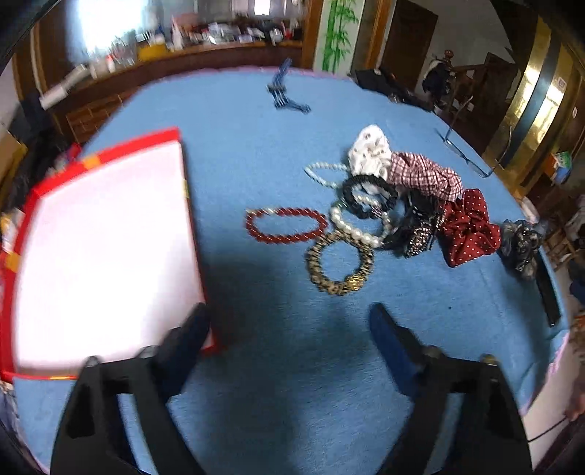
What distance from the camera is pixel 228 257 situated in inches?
7.12

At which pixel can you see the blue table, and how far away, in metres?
(256, 154), 0.263 metres

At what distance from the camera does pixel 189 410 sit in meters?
0.111

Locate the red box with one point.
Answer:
(190, 205)

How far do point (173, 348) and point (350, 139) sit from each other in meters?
0.342

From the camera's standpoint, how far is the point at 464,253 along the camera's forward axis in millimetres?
177

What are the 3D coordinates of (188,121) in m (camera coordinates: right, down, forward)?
(-0.170, -0.207, 0.307)

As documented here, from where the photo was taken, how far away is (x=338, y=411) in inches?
4.79

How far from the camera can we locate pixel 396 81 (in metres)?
0.486

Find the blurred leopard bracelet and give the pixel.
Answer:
[340,265]

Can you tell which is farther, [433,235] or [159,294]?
[433,235]

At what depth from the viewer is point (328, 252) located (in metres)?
0.193

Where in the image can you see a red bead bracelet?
(287, 227)

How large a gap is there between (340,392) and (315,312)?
64 mm

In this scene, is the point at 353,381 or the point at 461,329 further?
the point at 461,329

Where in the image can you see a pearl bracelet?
(355, 231)

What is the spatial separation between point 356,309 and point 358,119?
355 mm

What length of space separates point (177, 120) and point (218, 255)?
0.956 ft

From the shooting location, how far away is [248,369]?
0.135 m

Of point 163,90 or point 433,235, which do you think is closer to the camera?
point 433,235

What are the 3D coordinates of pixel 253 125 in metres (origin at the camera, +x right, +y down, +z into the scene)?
(-0.057, -0.183, 0.306)

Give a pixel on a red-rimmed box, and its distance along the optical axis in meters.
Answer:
[102,241], 0.161 meters

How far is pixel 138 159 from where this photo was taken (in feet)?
0.739
